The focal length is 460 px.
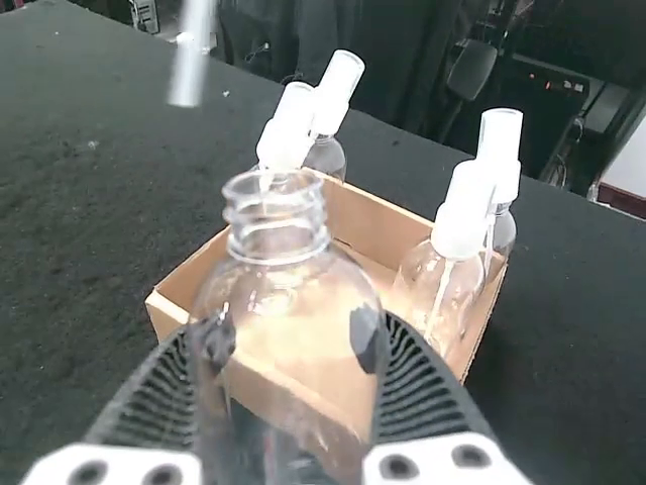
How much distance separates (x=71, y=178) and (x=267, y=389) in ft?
1.313

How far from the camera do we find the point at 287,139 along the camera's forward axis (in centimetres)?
25.5

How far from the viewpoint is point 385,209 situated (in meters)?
0.342

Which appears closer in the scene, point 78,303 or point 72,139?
point 78,303

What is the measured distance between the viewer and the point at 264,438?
0.347ft

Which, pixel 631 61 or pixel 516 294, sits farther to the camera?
pixel 631 61

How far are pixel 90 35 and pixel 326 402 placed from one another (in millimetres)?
665

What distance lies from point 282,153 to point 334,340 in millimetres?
170

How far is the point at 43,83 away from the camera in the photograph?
528 mm

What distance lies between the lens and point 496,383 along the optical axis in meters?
0.310

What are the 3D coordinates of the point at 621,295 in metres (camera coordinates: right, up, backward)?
(0.243, -0.046, -0.367)

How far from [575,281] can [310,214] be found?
34.6 centimetres

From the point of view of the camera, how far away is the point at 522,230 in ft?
1.358

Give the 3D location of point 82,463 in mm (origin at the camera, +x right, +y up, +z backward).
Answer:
(-38, -36, -74)

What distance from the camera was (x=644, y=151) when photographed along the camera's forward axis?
143.2 centimetres

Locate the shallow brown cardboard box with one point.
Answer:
(180, 304)

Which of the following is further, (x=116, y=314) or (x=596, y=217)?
(x=596, y=217)

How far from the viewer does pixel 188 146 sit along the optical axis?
472mm
